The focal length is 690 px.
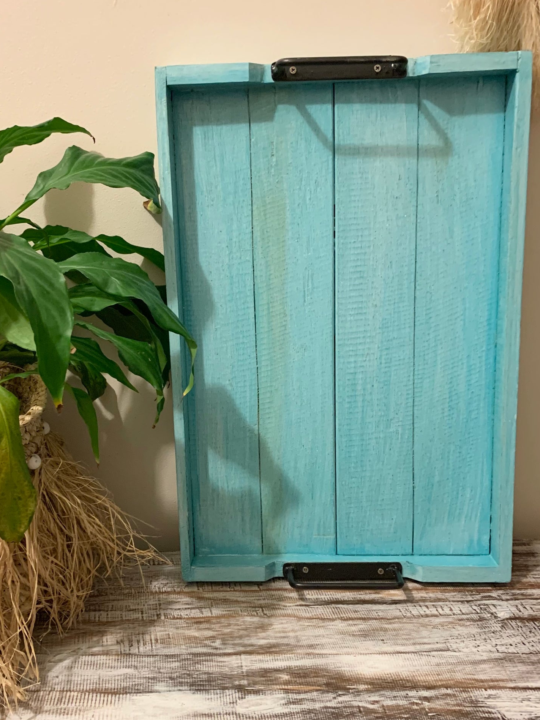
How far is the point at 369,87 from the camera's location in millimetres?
877

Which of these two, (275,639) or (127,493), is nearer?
(275,639)

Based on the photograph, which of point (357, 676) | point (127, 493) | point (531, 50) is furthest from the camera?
point (127, 493)

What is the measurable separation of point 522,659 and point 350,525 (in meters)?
0.27

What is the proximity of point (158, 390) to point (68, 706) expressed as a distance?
1.18 feet

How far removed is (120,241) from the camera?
0.89 m

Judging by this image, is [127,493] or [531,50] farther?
[127,493]

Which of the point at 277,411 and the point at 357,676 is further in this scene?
the point at 277,411

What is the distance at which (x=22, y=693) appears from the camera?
2.27 ft

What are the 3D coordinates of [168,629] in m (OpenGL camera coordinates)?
(-0.13, -0.33, -0.83)

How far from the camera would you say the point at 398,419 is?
3.05ft

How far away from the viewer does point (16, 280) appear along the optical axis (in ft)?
1.89

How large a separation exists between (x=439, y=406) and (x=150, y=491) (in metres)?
0.45

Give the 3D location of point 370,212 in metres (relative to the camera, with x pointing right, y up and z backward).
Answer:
(0.13, 0.18, -0.90)

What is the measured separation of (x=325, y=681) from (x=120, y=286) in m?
0.48

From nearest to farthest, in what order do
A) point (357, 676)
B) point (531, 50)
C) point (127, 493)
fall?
point (357, 676)
point (531, 50)
point (127, 493)

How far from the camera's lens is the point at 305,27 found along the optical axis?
94 cm

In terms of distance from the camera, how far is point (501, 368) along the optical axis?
904mm

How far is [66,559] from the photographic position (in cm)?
83

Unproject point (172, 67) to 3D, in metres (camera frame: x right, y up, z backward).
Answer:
(-0.12, 0.34, -0.84)

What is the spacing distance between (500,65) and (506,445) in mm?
456

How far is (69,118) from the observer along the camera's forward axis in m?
0.95

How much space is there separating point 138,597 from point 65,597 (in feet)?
0.37
